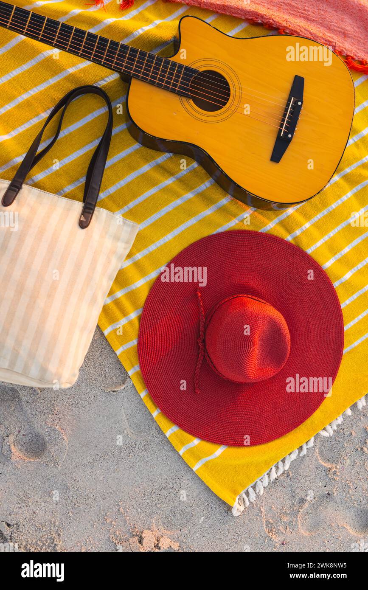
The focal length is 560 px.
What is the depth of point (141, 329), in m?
1.234
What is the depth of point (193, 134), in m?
1.128
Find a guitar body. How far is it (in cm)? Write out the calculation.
Position in the image: (251, 113)
Edge pixels: (129, 89), (348, 133)
Size in pixels = √((348 - 129)² + (133 - 89)²) = 223 px
True size ≈ 45.8 cm
Distance from the camera = focal length × true size / size in pixels = 560 × 45.8 / 223 = 115.0 cm
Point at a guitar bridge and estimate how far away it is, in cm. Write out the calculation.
Position in the image: (289, 119)
Edge pixels: (276, 161), (301, 77)
Size in pixels = √((301 - 276)² + (161 - 77)²) = 88 px
True size ≈ 18.0 cm
Distance from the camera = focal length × true size / size in pixels = 560 × 18.0 / 88 = 114.5 cm
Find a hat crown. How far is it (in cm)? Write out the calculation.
Position in the image: (246, 340)
Edge pixels: (222, 302), (271, 376)
Size in pixels = √((271 - 222)² + (376 - 302)²) = 89 px
True size ≈ 17.8 cm
Distance from the camera = focal length × true size / size in pixels = 560 × 17.8 / 89 = 112.0 cm
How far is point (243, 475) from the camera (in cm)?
125.7
